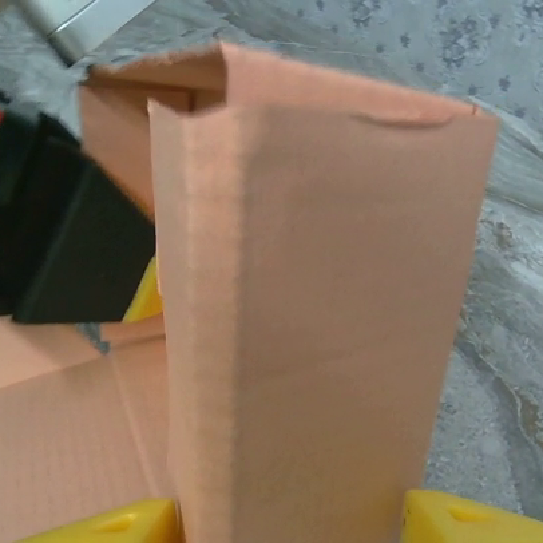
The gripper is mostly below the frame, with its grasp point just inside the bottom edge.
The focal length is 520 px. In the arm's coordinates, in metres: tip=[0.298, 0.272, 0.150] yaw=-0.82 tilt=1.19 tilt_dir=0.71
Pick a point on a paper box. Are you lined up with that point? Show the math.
Paper box: pixel (313, 194)
Spot straight below the gripper: (289, 519)
Offset right in the image ≈ -0.002 m
Offset up in the image ≈ 0.017 m
Image right, in the arm's axes = (cos(yaw), sin(yaw)) = (cos(-0.82), sin(-0.82)) = (0.682, -0.731)
Image up, in the arm's axes = (-sin(yaw), cos(yaw)) = (0.731, 0.682)
Move = offset right · image right + offset up · image up = -0.002 · (0.682, -0.731) + 0.017 · (0.731, 0.682) = (0.011, 0.013) m
New position = tip + move = (0.298, 0.272) + (0.011, 0.013) = (0.309, 0.285) m
Distance to move = √(0.011² + 0.013²) = 0.017 m
Lined up (within 0.02 m)? 0.017 < 0.02, so yes
